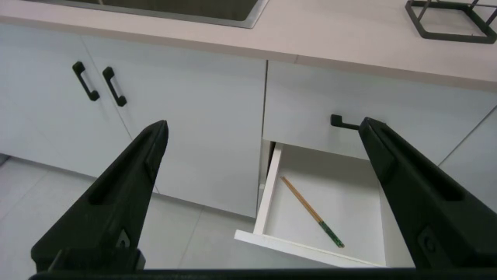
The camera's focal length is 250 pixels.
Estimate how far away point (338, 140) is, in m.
0.53
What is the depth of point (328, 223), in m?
0.65
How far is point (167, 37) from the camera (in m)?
0.45
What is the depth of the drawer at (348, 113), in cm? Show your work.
Actual span ≈ 36.8 cm
Endpoints: (265, 102), (470, 131)
Apparent span = √((470 − 265)² + (131 − 102)²) = 207 px
Depth = focal length × actual span / apparent span = 250 × 36.8 / 207 = 44.4 cm
